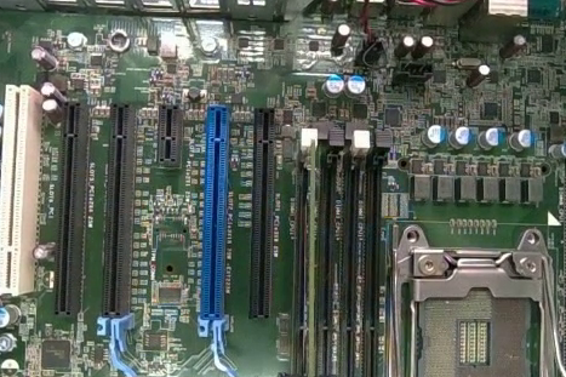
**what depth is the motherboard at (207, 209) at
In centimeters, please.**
20.5

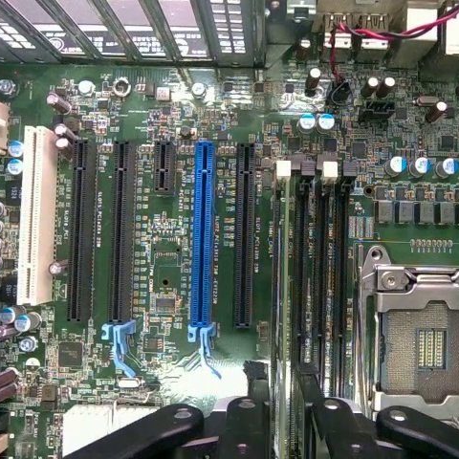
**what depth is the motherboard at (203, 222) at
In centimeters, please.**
18.8

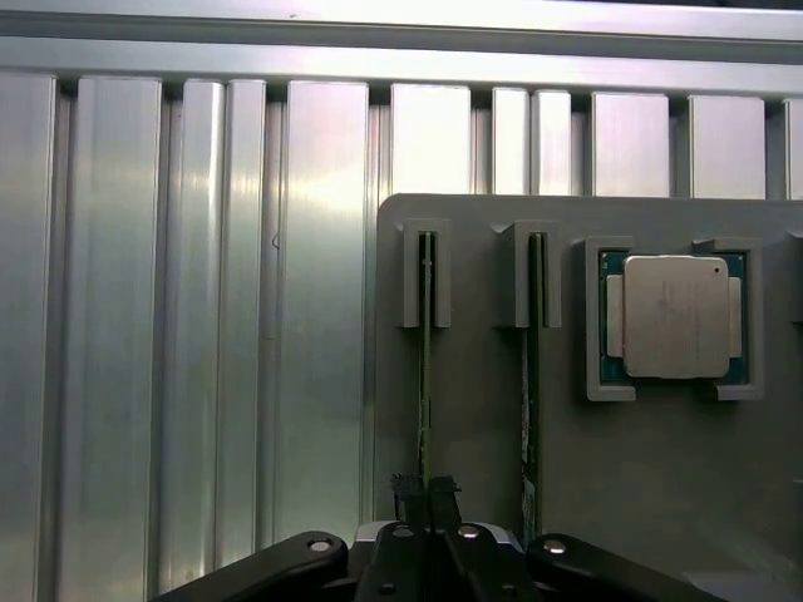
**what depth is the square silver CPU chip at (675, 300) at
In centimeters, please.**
17.1

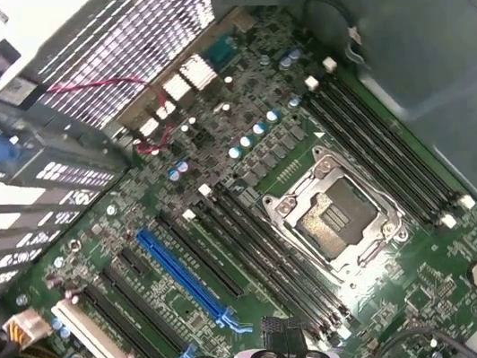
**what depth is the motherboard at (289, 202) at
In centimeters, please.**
27.9

